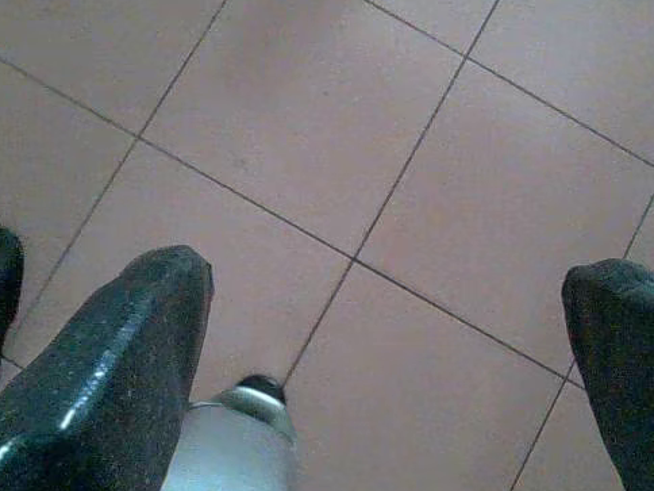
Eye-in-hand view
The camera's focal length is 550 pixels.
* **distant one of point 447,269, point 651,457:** Point 447,269
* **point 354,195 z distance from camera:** 26.3 inches
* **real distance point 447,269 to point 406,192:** 4.3 inches
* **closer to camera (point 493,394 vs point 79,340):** Point 79,340
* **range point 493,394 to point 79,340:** 26.1 inches
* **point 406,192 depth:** 26.7 inches
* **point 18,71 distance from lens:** 25.0 inches
